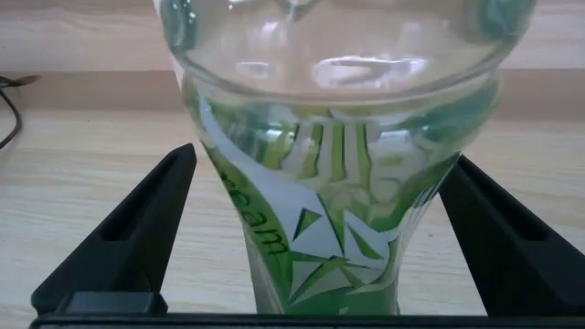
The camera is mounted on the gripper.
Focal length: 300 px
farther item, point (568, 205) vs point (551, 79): Point (551, 79).
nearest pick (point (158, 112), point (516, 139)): Point (516, 139).
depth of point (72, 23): 47.2cm.
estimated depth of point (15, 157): 34.9cm.
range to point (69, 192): 29.2cm.
